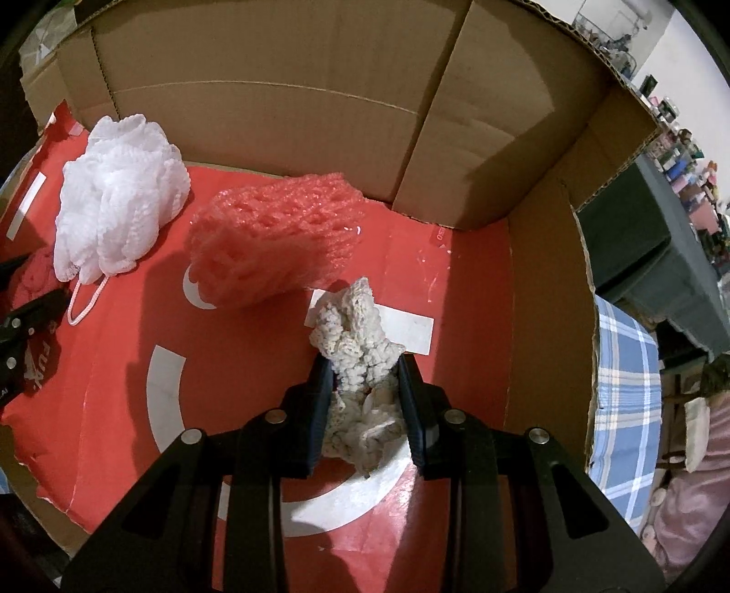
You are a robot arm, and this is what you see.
What distance separates the surface at <524, 381> from the camera (mm)? Format: JSON -> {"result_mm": 99}
What distance separates the surface at <567, 272> from the camera (mm)? Format: JSON -> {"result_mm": 91}
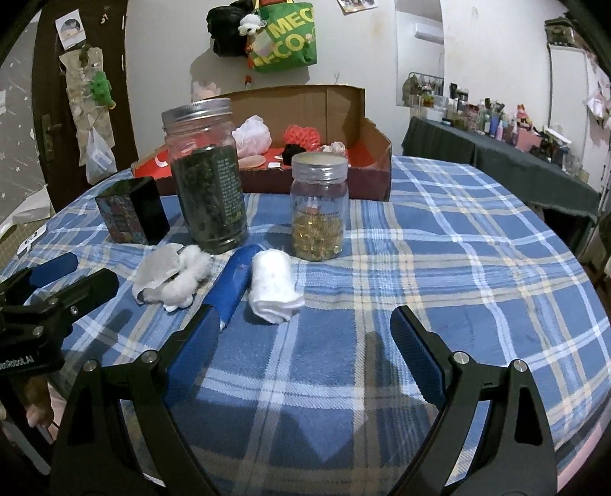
What distance separates the surface at <225, 65> from the camera (mm)? Format: JSON -> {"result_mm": 1011}
What distance separates the surface at <301, 218> from the camera (mm)? Format: JSON -> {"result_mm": 173}
